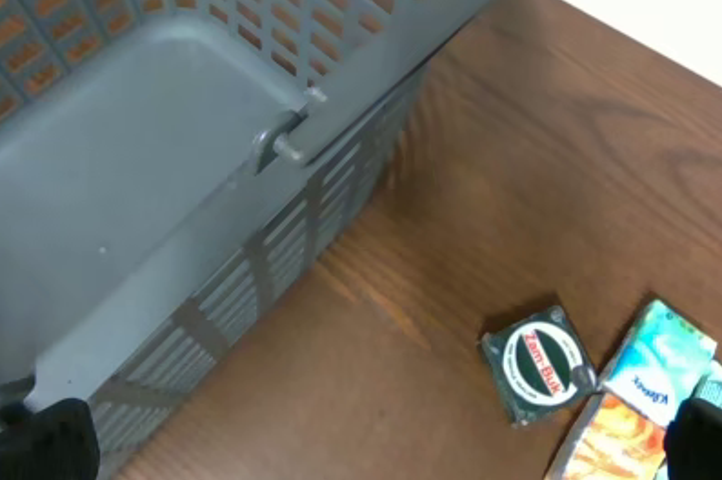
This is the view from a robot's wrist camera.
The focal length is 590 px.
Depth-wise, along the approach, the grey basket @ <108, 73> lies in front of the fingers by 15 inches.
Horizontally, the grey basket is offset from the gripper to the left.
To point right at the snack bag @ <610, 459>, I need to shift 6 inches to the right and 9 inches down.
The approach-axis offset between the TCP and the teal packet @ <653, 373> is 10 inches.
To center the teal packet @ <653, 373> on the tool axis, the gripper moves 7 inches to the right and 8 inches down.
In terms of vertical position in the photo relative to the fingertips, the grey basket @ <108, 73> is further up.
